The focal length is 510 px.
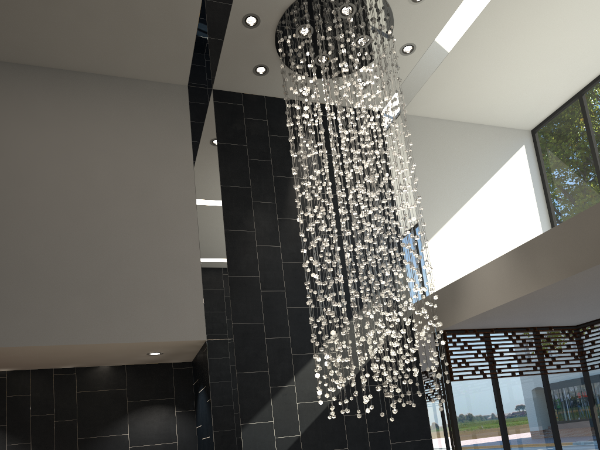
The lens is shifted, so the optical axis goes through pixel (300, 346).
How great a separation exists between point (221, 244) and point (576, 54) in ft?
16.4

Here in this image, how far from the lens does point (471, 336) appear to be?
21.3 ft

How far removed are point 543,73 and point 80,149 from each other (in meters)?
5.81

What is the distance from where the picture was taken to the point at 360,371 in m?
6.02

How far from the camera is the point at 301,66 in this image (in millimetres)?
4985

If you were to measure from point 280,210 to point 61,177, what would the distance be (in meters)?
2.43

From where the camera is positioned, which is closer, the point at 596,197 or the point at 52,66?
the point at 52,66

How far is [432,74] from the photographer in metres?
6.34

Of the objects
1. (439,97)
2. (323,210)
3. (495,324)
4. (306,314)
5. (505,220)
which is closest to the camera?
(323,210)

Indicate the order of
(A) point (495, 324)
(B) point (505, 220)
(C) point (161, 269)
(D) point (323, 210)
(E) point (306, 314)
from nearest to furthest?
(D) point (323, 210) → (C) point (161, 269) → (E) point (306, 314) → (A) point (495, 324) → (B) point (505, 220)

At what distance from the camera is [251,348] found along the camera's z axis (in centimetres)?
564

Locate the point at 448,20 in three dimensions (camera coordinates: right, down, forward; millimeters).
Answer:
(1622, -3563, 5519)

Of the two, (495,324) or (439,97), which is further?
(439,97)

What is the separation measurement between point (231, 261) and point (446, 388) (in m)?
3.07

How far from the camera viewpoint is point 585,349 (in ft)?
23.3

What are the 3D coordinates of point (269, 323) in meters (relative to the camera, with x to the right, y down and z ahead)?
(-0.35, -0.26, 5.77)

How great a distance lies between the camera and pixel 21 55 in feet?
17.6

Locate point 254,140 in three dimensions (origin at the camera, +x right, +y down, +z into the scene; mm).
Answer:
(-565, -2532, 6210)

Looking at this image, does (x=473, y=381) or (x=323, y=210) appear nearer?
(x=323, y=210)

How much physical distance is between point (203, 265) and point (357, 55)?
3038mm

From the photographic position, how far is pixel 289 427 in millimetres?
5591

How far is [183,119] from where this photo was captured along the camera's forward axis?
5961mm

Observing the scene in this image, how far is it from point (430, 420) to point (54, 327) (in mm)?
4340
